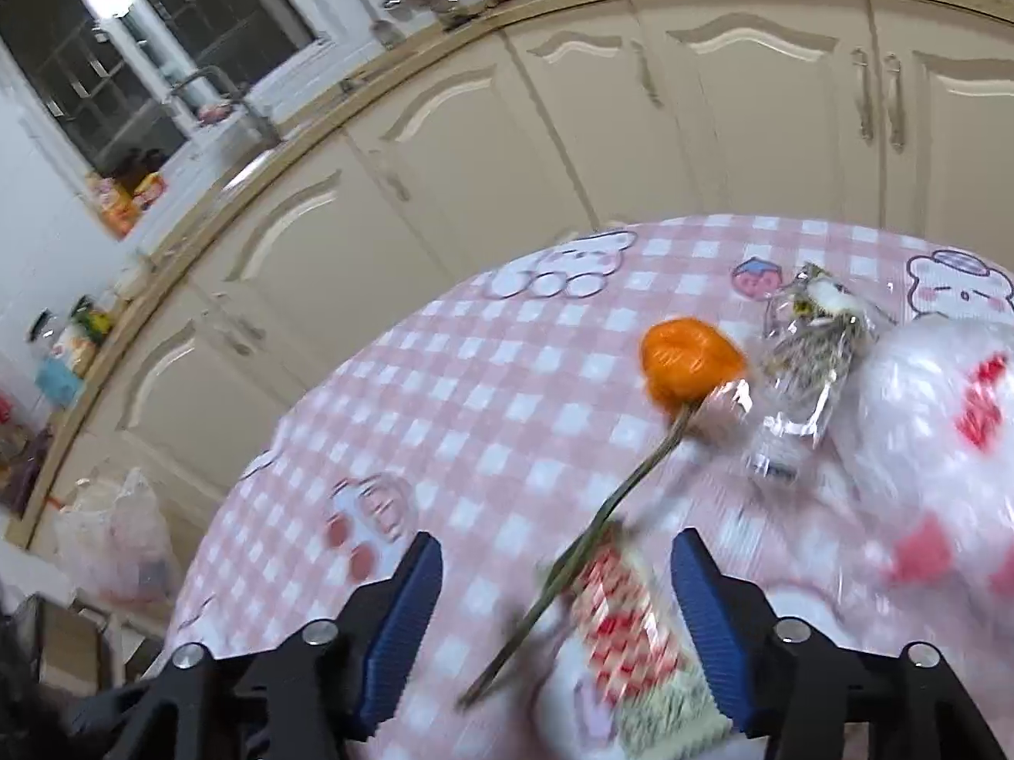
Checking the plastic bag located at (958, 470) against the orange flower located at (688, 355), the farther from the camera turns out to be the orange flower.
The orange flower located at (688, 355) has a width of 3 cm.
